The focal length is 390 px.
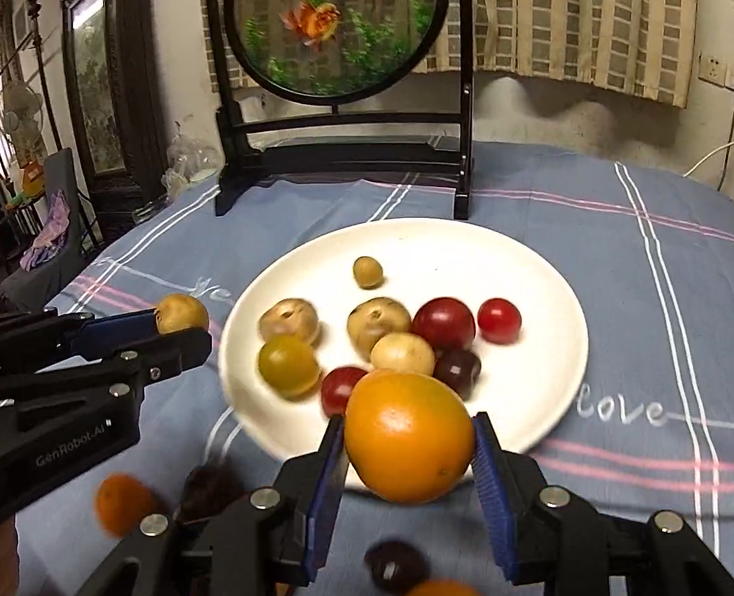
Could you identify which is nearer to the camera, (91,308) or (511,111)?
(91,308)

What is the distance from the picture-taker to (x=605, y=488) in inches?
6.71

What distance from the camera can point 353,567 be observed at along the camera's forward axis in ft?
0.549

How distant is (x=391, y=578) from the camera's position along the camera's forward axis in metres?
0.144

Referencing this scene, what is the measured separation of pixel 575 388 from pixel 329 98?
1.468 feet

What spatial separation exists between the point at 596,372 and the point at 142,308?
42.0cm

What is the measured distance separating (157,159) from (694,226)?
5.617 ft

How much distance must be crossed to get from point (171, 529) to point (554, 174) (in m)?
0.557

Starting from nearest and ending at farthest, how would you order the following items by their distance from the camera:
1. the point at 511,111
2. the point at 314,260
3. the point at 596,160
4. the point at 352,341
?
the point at 352,341 < the point at 314,260 < the point at 596,160 < the point at 511,111

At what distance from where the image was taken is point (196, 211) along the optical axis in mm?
538

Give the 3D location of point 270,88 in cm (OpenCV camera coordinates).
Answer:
(-13.8, -28.7, 47.1)

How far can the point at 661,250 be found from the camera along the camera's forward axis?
31.9 cm

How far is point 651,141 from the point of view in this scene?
2.627 feet

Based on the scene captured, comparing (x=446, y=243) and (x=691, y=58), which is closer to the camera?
(x=446, y=243)

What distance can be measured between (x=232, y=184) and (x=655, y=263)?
55.9cm

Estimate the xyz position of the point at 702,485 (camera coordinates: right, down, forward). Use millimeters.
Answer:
(196, 109, 147)

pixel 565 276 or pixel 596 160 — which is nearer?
pixel 565 276

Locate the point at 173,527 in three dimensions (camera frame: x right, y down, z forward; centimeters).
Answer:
(-4.2, 4.6, 6.4)

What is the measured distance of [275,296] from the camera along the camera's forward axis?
0.322 m

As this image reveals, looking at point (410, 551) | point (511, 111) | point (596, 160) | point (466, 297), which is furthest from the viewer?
point (511, 111)

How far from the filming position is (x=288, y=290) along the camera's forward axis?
1.086ft

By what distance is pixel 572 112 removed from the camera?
34.48 inches

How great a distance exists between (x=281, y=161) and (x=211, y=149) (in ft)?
3.636
